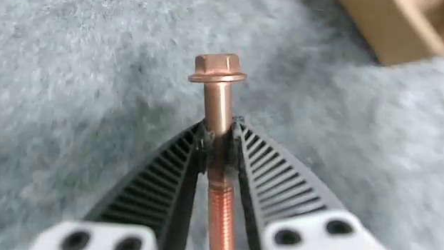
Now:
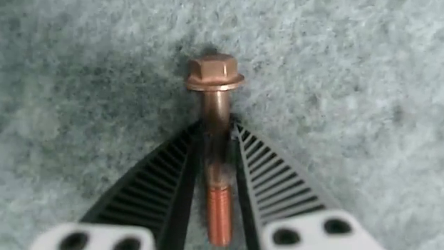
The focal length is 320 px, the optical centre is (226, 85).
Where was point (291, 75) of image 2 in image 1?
[125, 91]
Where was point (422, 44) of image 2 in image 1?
[202, 44]
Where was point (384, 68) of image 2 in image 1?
[184, 67]
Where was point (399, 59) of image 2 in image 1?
[191, 58]
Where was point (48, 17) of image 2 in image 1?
out of view
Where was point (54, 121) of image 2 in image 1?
out of view
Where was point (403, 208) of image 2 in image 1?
hidden
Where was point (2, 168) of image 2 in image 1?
out of view
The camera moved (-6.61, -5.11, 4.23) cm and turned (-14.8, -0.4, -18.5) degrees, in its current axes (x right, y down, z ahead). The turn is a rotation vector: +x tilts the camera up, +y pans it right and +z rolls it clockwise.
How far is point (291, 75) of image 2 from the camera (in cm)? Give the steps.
Same point in image 1: (125, 91)
Lens distortion: small
Without the rotation = (125, 91) rotated by (14.8, 0.4, 18.5) degrees = (140, -26)
Parallax in x = 140 - 291 = -151 px
Pixels from centre = 140 - 226 = -86 px
Depth = (focal length * move right - pixels from centre * move ahead) / parallax = (320 * (-6.61) - (-86) * 4.23) / (-151) = (-2115.2 - (-363.78)) / (-151) = -1751.42 / (-151) = 11.6 cm
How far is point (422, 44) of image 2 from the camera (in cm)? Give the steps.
Same point in image 1: (202, 44)
Lens distortion: small
Without the rotation = (202, 44) rotated by (14.8, 0.4, 18.5) degrees = (232, -49)
Parallax in x = 232 - 422 = -190 px
Pixels from centre = 232 - 226 = 6 px
Depth = (focal length * move right - pixels from centre * move ahead) / parallax = (320 * (-6.61) - 6 * 4.23) / (-190) = (-2115.2 - 25.38) / (-190) = -2140.58 / (-190) = 11.3 cm
